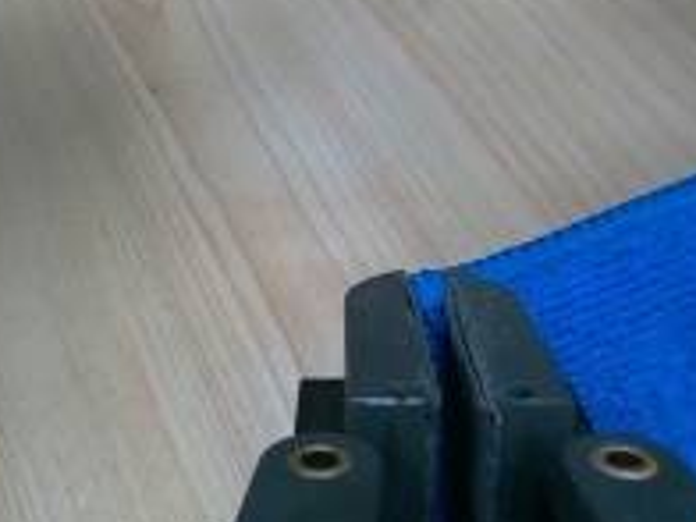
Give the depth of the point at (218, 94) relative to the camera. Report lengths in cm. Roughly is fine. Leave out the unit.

20

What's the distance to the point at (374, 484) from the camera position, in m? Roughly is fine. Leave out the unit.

0.07

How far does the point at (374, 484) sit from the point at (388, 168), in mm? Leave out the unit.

131

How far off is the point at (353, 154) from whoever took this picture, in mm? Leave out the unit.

192

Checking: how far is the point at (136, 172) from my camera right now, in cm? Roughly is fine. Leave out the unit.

19

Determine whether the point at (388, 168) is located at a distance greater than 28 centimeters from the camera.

No

